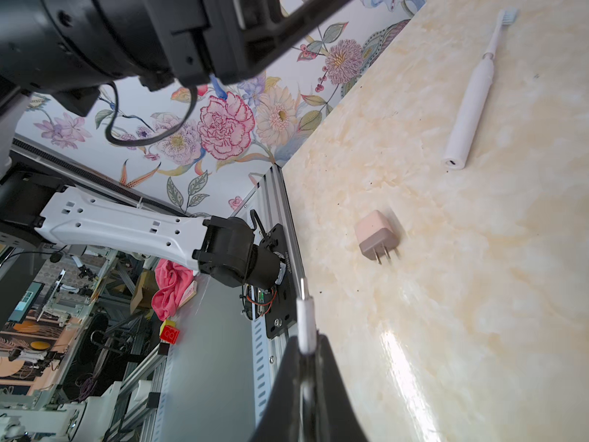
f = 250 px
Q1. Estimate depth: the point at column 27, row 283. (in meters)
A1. Depth: 0.678 metres.

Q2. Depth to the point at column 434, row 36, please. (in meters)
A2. It's roughly 0.389 metres from the lens.

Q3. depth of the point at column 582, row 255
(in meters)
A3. The point at column 582, row 255 sits about 0.176 metres away.

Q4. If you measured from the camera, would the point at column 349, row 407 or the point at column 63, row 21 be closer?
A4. Going with the point at column 349, row 407.

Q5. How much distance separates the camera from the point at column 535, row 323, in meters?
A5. I'd estimate 0.183 metres.

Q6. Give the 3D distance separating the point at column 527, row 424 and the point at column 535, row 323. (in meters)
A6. roughly 0.065 metres

